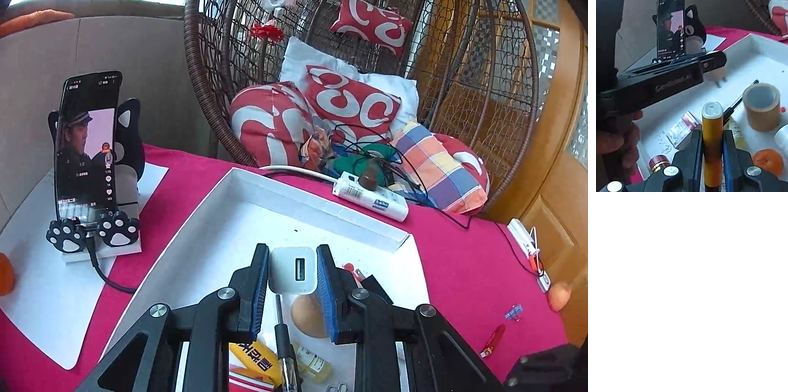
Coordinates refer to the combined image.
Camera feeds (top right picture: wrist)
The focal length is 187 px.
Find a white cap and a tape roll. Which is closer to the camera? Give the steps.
White cap: at (712, 110), depth ~ 10.6 cm
Tape roll: at (761, 107), depth ~ 24.1 cm
Comparison: 10.6 < 24.1
Closer: white cap
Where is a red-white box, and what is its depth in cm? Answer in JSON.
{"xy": [683, 130], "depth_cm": 24.4}
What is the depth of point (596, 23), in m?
0.110
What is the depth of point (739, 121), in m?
0.276
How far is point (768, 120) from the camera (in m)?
0.232
